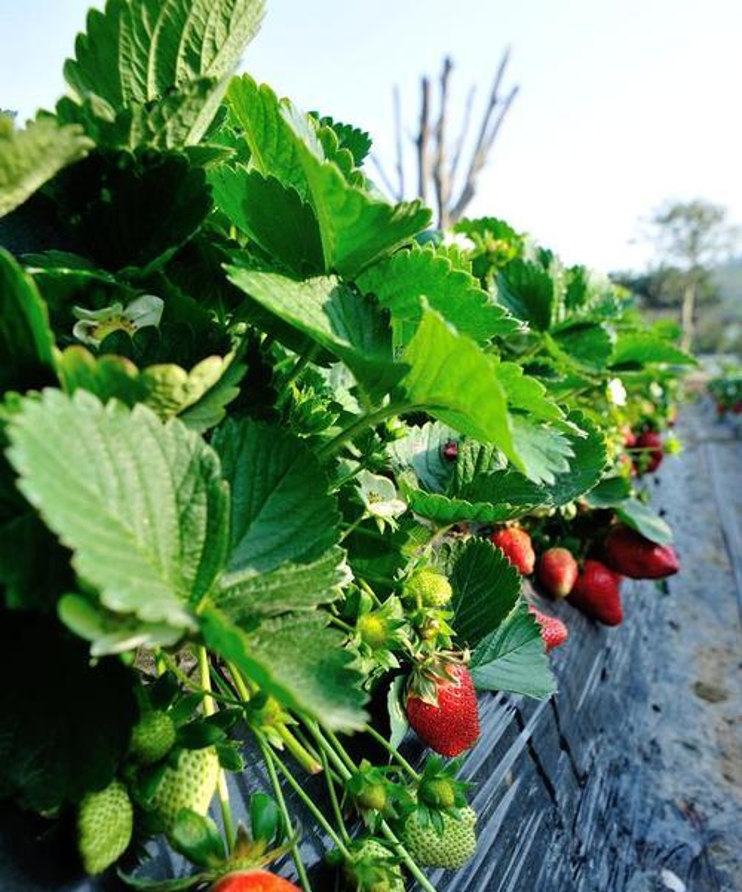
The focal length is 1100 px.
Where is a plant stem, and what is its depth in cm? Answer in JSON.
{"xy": [221, 775], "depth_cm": 38.2}
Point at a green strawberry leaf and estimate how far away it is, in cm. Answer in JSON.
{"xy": [321, 181], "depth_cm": 35.6}
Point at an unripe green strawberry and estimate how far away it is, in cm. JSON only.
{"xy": [104, 827], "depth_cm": 35.1}
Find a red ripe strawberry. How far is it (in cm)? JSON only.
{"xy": [444, 708], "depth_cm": 49.8}
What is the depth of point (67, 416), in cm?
29.8
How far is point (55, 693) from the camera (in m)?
0.330
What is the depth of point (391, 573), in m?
0.488
